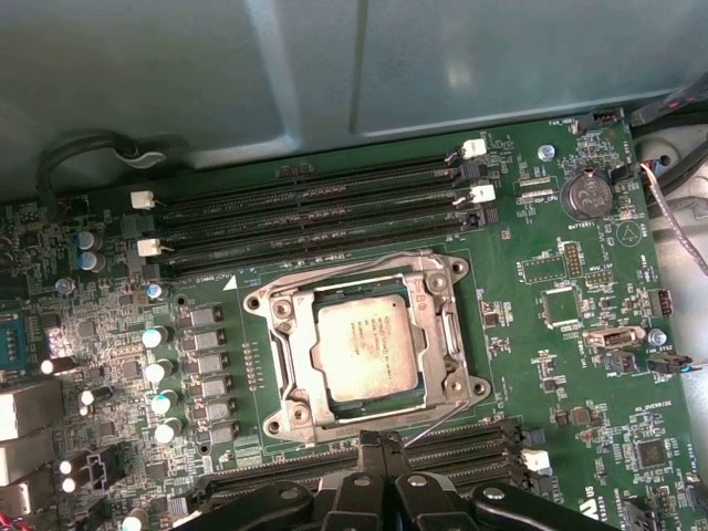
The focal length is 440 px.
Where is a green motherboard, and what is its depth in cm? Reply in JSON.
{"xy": [556, 303], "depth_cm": 20.3}
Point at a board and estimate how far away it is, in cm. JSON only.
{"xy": [554, 277], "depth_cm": 20.3}
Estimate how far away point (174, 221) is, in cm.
19.4
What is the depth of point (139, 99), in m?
0.140
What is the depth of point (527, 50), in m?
0.144
